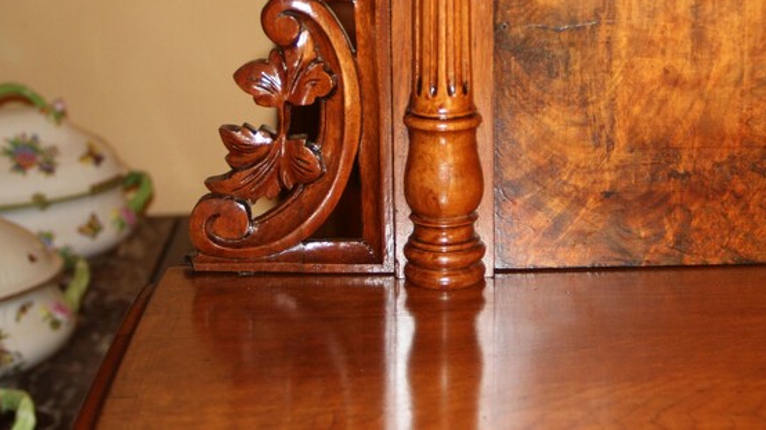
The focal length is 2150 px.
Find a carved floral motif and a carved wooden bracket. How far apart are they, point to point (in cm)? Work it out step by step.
Carved floral motif: pixel (285, 150), depth ≈ 164.7 cm
Carved wooden bracket: pixel (315, 60), depth ≈ 163.7 cm
Difference in the image plane ≈ 7.3 cm
Depth difference = 164.7 - 163.7 = 1.0 cm
Distance = sqrt(difference in the image plane^2 + depth difference^2) = sqrt(7.3^2 + 1.0^2) = 7.4 cm
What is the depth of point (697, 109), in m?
1.68
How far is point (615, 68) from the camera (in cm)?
166.5
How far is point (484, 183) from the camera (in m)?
1.66
